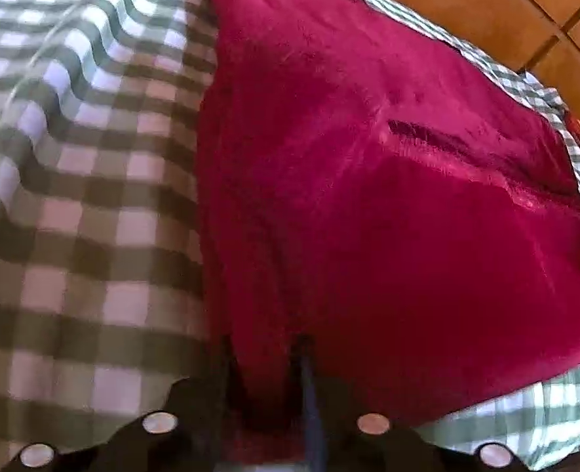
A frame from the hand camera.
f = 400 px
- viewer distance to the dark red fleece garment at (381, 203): 18 cm
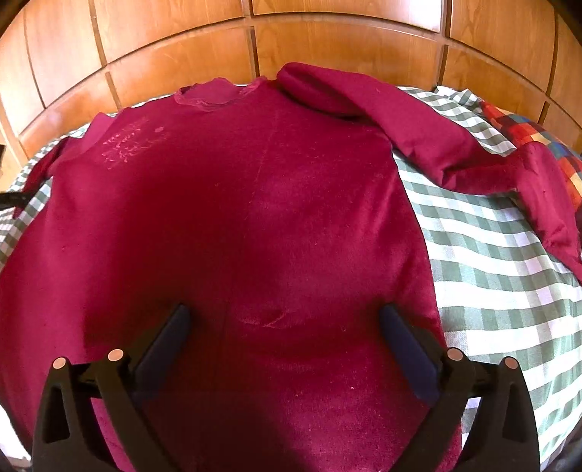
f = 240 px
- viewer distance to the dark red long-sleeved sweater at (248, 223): 13 cm
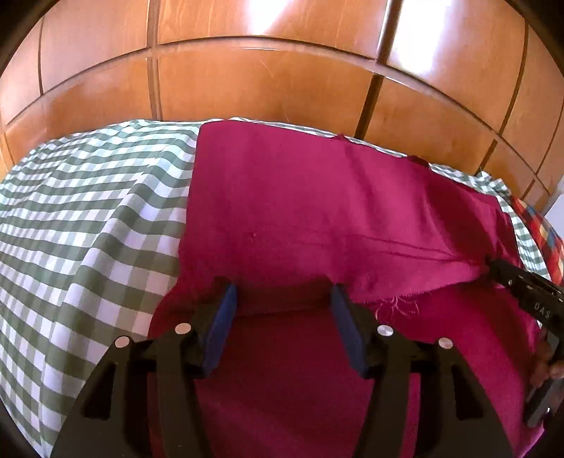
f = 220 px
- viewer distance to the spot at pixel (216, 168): 15 cm
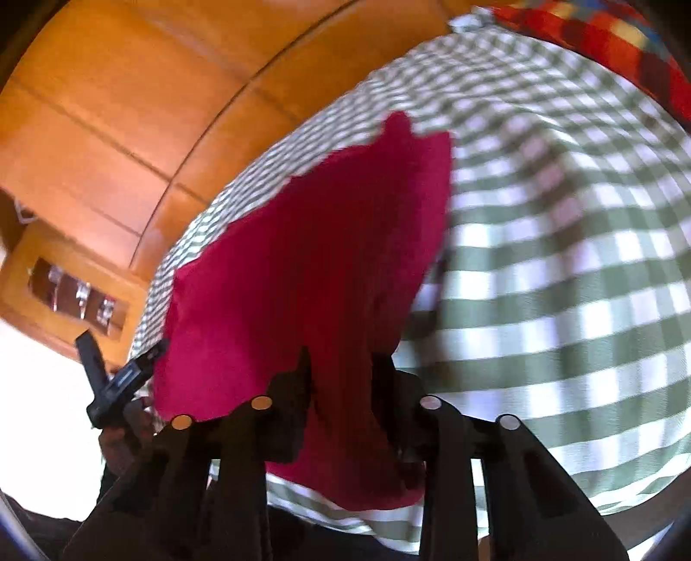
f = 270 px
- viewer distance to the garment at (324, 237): 18 cm
